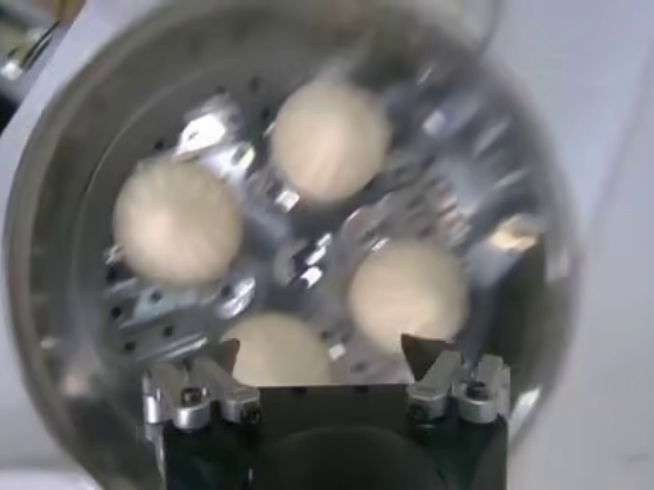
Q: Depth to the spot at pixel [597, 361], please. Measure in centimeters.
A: 44.0 cm
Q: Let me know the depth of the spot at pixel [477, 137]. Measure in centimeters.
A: 28.7 cm
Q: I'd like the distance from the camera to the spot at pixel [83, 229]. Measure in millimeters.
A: 251 mm
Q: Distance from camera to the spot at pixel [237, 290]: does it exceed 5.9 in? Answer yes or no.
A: yes
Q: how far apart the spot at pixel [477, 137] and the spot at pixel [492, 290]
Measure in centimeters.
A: 9.9 cm
